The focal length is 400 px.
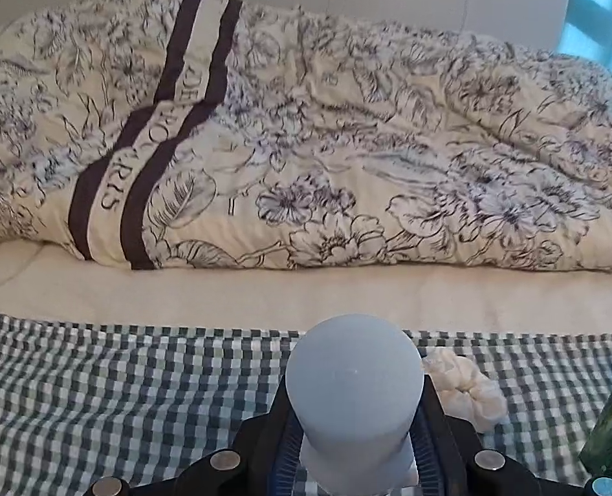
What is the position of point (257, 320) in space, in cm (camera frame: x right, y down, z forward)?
(-5.2, 7.5, 41.2)

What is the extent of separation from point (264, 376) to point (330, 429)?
27.1cm

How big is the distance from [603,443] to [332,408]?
130 millimetres

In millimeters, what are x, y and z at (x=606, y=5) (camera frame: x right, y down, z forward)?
(976, -882, 882)

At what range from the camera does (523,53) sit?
2.195 ft

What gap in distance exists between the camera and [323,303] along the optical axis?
43.1 cm

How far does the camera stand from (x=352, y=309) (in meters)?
0.424

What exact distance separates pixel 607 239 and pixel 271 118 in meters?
0.568

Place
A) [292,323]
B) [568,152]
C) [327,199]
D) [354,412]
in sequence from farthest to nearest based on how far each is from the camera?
[568,152]
[327,199]
[292,323]
[354,412]

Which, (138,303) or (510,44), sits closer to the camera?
(138,303)

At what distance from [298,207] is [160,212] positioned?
17.2 centimetres

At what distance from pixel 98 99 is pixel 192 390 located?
0.574 m

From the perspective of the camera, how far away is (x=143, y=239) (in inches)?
18.45

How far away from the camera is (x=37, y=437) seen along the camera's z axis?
27.2 centimetres

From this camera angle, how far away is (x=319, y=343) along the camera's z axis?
0.299 feet

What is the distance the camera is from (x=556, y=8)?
892 mm

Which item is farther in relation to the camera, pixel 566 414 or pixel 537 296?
pixel 537 296

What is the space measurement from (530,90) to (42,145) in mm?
871

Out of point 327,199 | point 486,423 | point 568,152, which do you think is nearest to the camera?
point 486,423

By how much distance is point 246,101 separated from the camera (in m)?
0.705

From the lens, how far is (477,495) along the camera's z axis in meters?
0.064

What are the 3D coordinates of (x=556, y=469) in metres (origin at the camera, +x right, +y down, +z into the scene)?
(0.211, 0.188, 0.252)

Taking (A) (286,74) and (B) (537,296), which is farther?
(A) (286,74)
